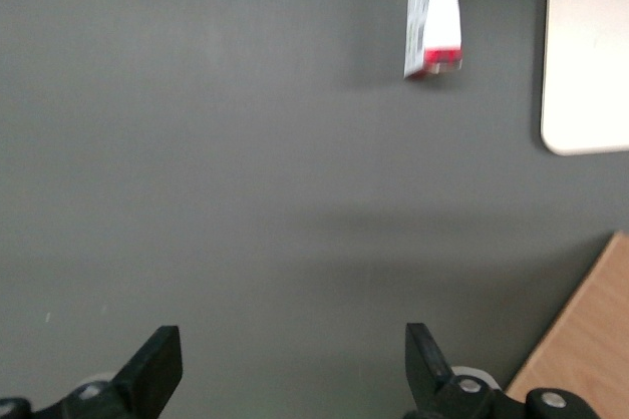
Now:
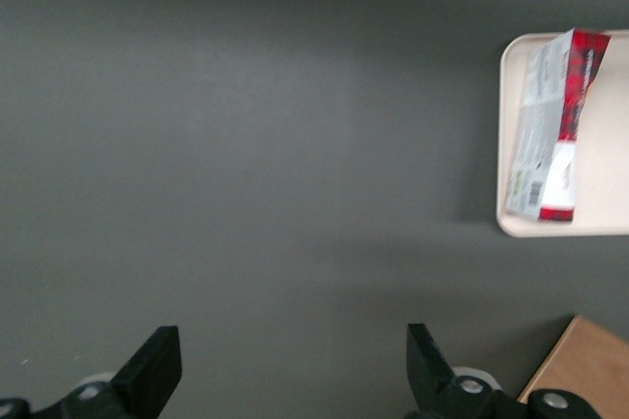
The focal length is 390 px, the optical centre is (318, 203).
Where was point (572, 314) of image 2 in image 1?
[612, 230]
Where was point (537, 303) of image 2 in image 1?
[578, 222]
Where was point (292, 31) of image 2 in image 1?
out of view
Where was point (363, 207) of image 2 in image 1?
[401, 131]
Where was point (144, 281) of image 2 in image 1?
[169, 224]
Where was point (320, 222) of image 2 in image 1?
[356, 149]
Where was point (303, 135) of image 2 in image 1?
[335, 54]
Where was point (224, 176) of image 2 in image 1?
[249, 104]
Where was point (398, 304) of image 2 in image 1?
[439, 231]
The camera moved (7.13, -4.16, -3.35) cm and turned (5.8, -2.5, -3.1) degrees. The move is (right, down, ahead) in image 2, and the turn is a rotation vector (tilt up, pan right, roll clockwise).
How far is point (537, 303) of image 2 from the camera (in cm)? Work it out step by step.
In image 1: (578, 222)
Lens distortion: small
Without the rotation = (578, 222) rotated by (-5.8, 2.5, 3.1) degrees = (604, 278)
Parallax in x = 604 − 537 = 67 px
Pixels from centre = 604 − 318 = 286 px
Depth = (focal length × move right − pixels from centre × move ahead) / parallax = (390 × 7.13 − 286 × (-3.35)) / 67 = (2780.7 − (-958.1)) / 67 = 3738.8 / 67 = 55.8 cm
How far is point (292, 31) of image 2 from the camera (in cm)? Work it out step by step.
In image 1: out of view, so can't triangulate
Depth by eye ≈ 51.5 cm
